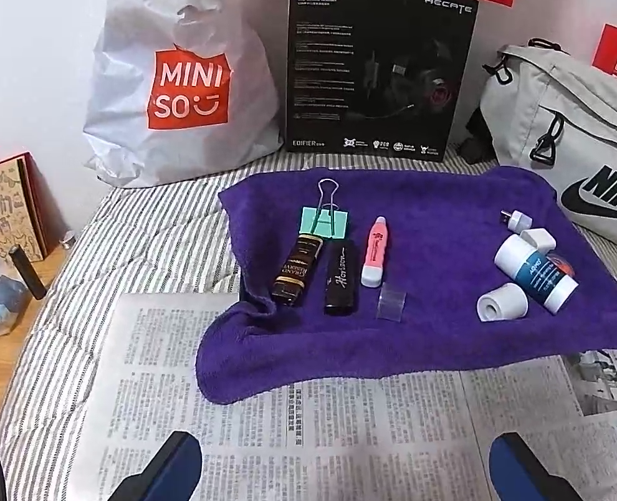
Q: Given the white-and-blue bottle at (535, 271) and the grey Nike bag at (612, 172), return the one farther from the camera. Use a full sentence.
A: Of the white-and-blue bottle at (535, 271) and the grey Nike bag at (612, 172), the camera is farther from the grey Nike bag.
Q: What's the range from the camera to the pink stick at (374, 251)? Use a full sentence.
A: The range from the camera to the pink stick at (374, 251) is 12.6 in.
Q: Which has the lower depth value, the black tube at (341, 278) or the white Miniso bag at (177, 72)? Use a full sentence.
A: Of the black tube at (341, 278) and the white Miniso bag at (177, 72), nearest the camera position is the black tube.
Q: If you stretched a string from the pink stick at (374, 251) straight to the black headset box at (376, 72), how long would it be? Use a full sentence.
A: The Euclidean distance from the pink stick at (374, 251) to the black headset box at (376, 72) measures 9.3 in.
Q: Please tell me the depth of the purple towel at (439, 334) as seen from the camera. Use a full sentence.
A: Measured from the camera, the purple towel at (439, 334) is 9.1 in away.
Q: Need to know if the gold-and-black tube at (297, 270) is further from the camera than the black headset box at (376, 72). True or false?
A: False.
